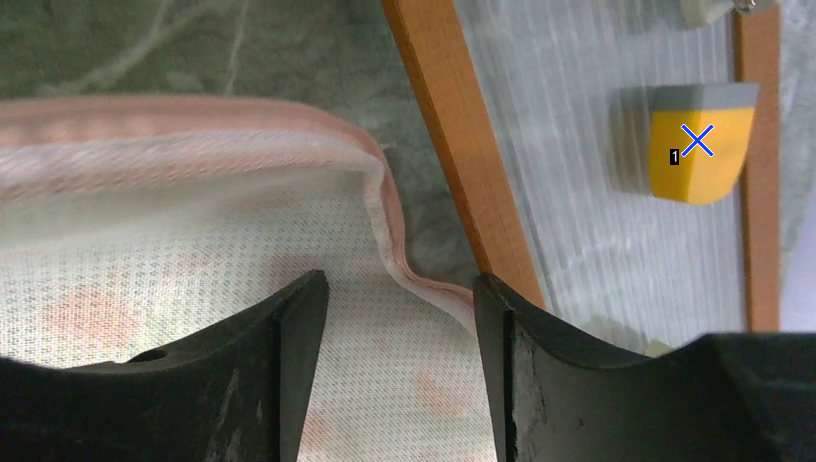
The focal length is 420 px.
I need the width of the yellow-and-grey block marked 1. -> 41mm
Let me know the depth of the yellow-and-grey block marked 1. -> 174mm
